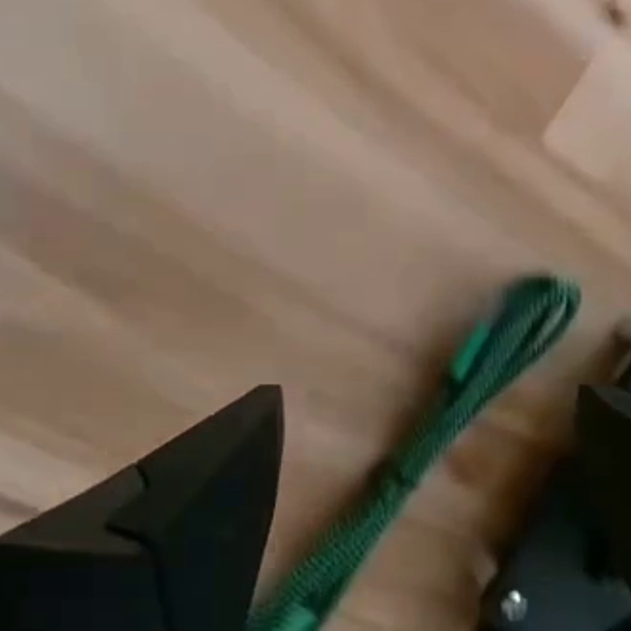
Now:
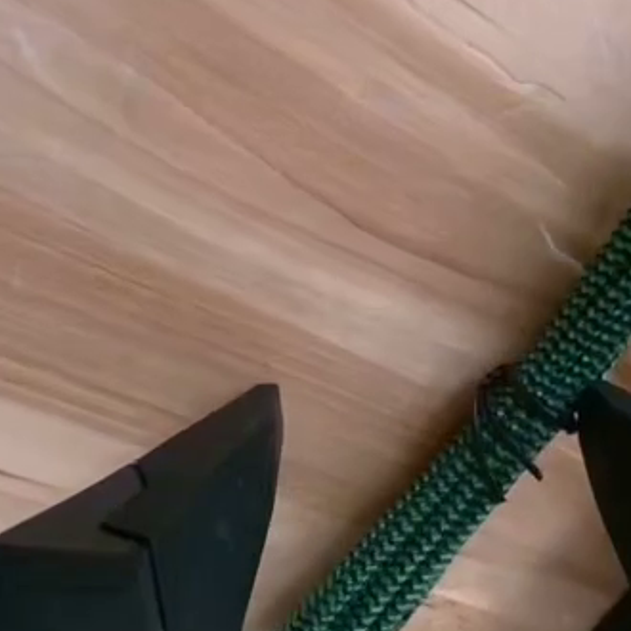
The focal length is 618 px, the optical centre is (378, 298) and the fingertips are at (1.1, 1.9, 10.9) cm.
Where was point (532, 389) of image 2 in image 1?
[401, 470]
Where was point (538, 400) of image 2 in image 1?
[403, 477]
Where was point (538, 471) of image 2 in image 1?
[399, 526]
